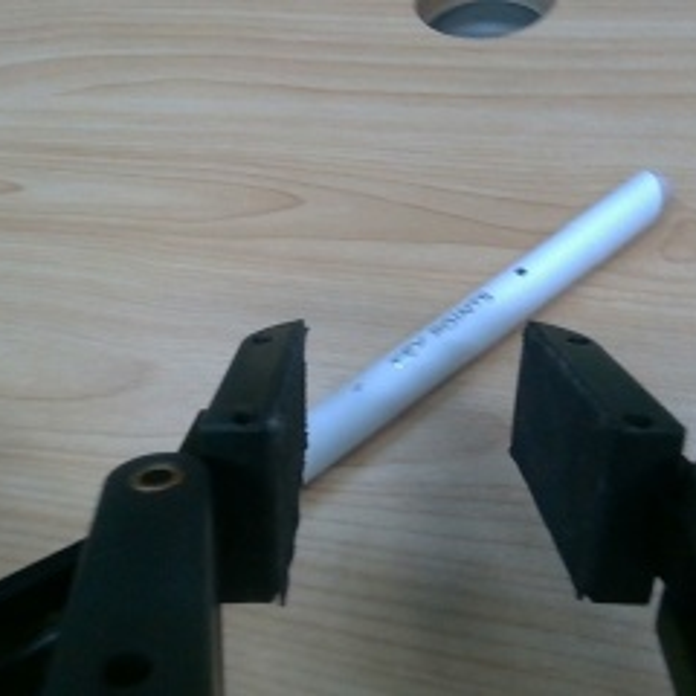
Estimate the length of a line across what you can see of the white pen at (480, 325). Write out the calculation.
Real size ≈ 1.3 cm
Edges: (461, 299), (494, 343)
Size in pixels = √((494 − 461)² + (343 − 299)²) = 55 px
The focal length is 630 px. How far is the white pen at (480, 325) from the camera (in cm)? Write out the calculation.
Distance from the camera = focal length × real size / size in pixels = 630 × 1.3 / 55 = 14.9 cm
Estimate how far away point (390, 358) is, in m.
0.14
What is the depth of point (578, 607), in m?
0.12
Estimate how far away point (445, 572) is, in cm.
12.8
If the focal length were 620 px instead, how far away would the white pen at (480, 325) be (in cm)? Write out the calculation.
Distance from the camera = focal length × real size / size in pixels = 620 × 1.3 / 55 = 14.7 cm
